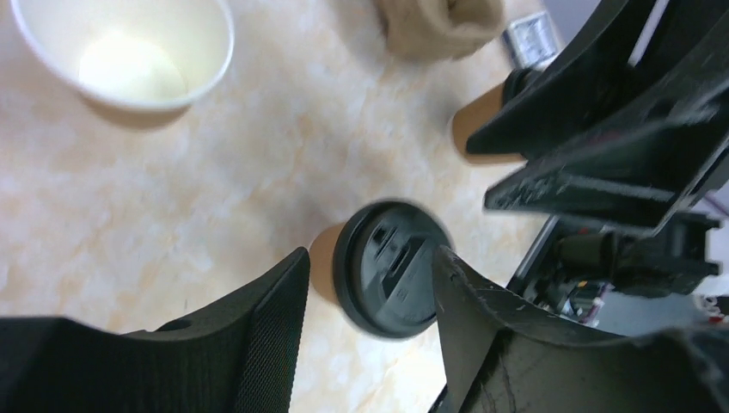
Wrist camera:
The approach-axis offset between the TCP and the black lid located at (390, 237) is five centimetres.
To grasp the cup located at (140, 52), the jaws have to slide left.
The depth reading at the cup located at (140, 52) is twenty-five centimetres.
